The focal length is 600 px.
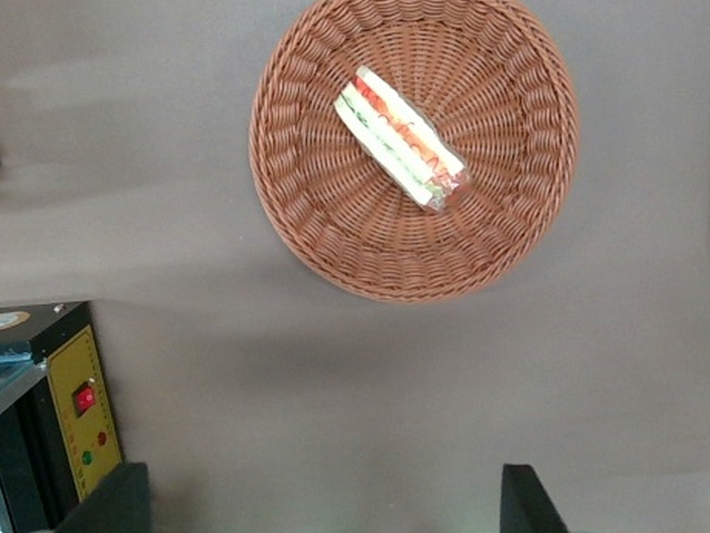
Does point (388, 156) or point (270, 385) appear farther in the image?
point (270, 385)

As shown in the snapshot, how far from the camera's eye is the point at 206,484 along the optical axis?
69.0 cm

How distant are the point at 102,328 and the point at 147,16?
31.7cm

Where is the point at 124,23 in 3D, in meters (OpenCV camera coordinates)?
(-0.214, -0.225, 0.567)

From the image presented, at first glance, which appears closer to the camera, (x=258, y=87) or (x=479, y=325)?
(x=258, y=87)

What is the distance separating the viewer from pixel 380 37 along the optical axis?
552 mm

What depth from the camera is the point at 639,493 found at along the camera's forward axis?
0.685m

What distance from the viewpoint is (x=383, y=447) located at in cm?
67.4

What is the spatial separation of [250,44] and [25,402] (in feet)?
1.241

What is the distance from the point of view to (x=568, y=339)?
637 mm

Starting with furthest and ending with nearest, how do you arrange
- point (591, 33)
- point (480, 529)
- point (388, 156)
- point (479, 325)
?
point (480, 529) → point (479, 325) → point (591, 33) → point (388, 156)

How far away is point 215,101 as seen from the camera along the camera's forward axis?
582mm

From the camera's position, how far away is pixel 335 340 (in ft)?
2.109

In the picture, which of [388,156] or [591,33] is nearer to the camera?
[388,156]

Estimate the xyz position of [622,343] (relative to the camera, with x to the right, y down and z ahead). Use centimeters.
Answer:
(29.1, 8.4, 63.8)

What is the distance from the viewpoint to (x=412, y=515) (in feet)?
2.287

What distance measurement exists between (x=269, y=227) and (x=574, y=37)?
34.7 centimetres

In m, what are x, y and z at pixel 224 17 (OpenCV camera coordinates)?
(-0.121, -0.230, 0.563)

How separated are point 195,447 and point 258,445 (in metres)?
0.072

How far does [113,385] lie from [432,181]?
0.426 m

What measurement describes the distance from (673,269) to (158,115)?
1.791 ft

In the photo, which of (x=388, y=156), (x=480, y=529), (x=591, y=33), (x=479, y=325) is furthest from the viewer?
(x=480, y=529)

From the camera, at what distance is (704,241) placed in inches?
23.91
